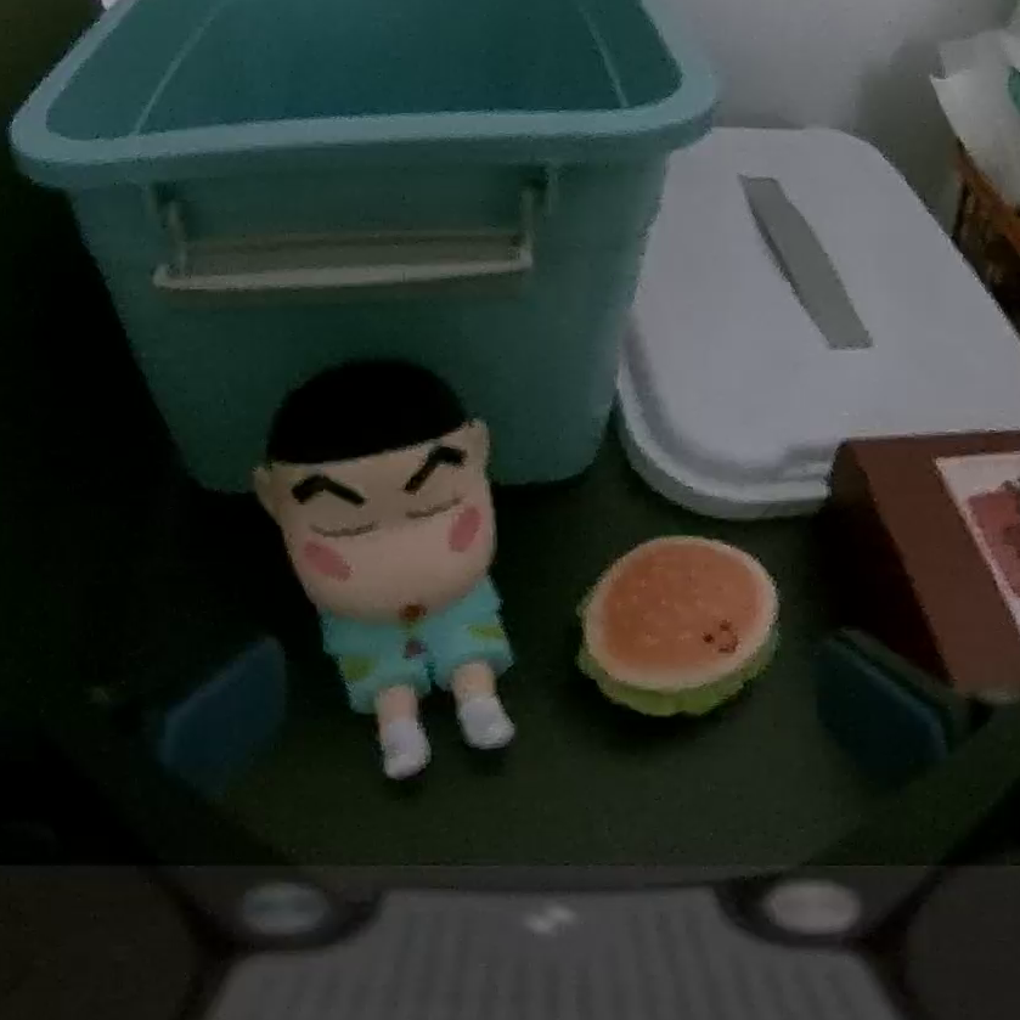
Carrying the brown box seen at 1007,558 to the teal bin seen at 362,156 means a horizontal move to the left in the frame.
Moving the cartoon-boy figurine seen at 392,545 over to the small watermelon-slice toy seen at 678,624 requires a horizontal shift in the frame to the right.
The vertical direction in the picture that takes the cartoon-boy figurine seen at 392,545 to the teal bin seen at 362,156 is up.
